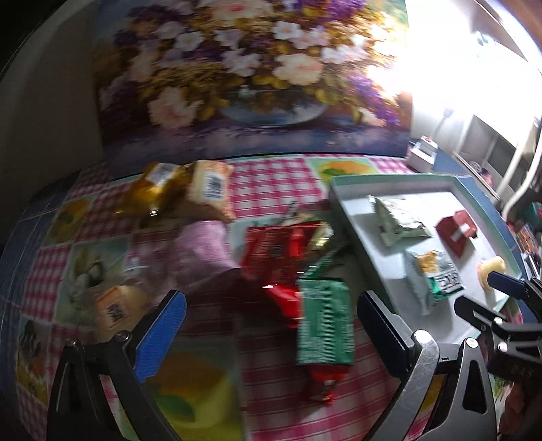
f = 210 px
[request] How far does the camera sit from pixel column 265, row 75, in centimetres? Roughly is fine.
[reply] Approximately 25 centimetres
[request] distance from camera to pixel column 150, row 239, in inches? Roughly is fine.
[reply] Approximately 8 inches
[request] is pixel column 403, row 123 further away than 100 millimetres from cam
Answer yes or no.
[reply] Yes
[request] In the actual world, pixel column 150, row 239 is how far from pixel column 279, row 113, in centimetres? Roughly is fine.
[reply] Approximately 26 centimetres
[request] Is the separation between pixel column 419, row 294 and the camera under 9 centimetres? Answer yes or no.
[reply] No
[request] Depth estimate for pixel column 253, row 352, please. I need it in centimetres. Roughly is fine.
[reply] Approximately 14 centimetres
